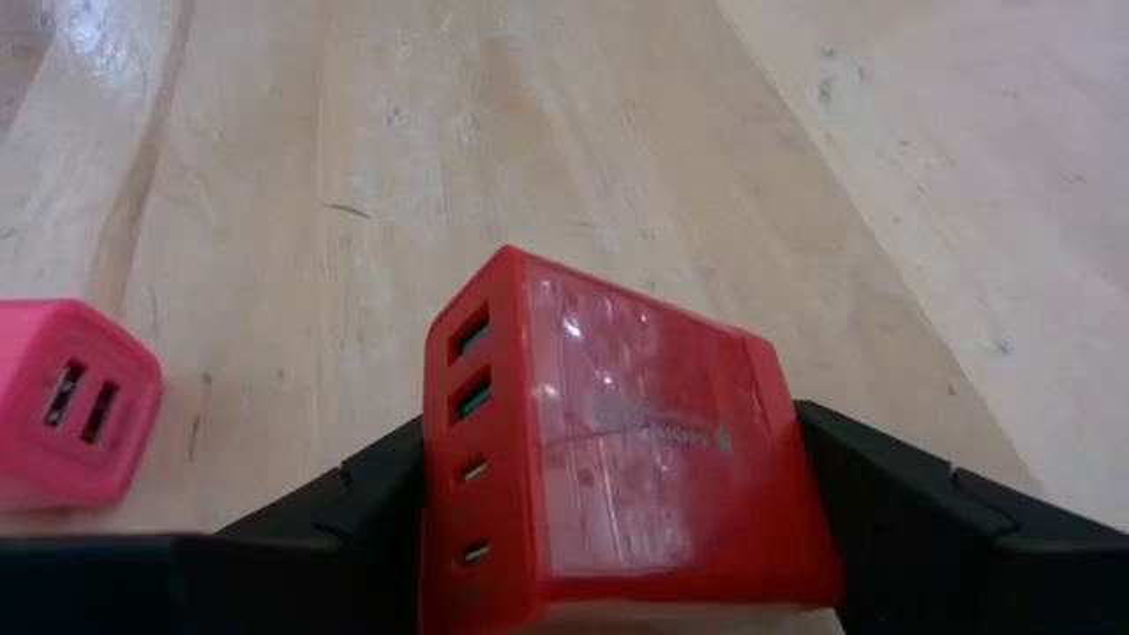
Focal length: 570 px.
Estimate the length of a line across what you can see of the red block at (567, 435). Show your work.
True size ≈ 5.8 cm
Edges: (426, 447), (795, 416)
Size in the image = √((795 − 426)² + (447 − 416)²) = 370 px
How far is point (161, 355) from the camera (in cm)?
12.8
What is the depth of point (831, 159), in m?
0.15
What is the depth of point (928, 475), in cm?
7.2
